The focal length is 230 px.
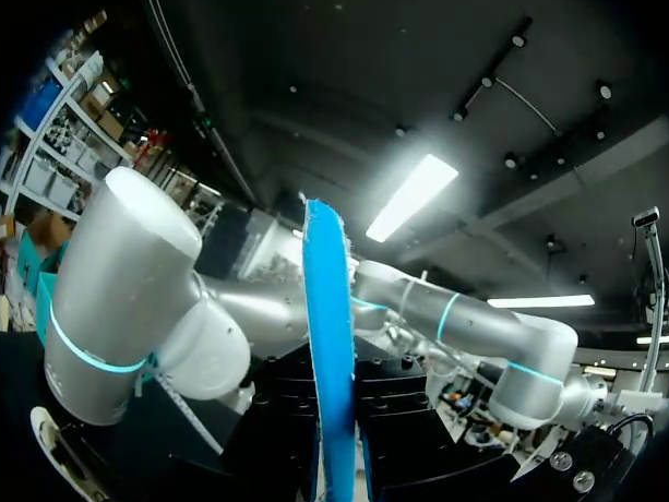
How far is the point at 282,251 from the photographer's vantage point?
266.49 inches

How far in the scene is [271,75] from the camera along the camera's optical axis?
7.804 feet

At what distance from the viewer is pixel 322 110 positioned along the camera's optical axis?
2.724 m

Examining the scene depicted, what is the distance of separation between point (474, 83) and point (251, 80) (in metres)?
2.898

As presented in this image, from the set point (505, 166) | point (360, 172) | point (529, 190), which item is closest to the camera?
point (529, 190)

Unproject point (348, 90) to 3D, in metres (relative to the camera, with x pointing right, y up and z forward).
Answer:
(0.147, 1.894, 2.223)

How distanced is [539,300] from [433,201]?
2.501m

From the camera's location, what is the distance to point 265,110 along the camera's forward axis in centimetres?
309.1

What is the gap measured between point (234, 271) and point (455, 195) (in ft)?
9.777

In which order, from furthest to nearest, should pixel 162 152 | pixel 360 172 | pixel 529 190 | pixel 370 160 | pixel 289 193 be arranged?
pixel 289 193, pixel 360 172, pixel 370 160, pixel 162 152, pixel 529 190

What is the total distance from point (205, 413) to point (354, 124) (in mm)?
3192

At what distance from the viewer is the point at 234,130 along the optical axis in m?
3.248

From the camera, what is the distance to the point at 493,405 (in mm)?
239

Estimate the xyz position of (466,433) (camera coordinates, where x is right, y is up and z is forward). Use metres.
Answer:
(1.133, -1.583, 1.270)

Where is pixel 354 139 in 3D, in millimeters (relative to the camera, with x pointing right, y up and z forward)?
(266, 1590, 2993)

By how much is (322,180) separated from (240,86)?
8.203 feet

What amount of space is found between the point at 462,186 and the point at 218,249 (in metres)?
2.968

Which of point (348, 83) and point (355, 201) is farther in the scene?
point (355, 201)

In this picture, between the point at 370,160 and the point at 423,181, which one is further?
the point at 370,160

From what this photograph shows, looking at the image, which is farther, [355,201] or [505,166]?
[355,201]

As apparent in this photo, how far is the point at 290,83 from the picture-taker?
7.969 ft

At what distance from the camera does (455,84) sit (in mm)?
1513

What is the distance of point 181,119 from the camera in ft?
8.597
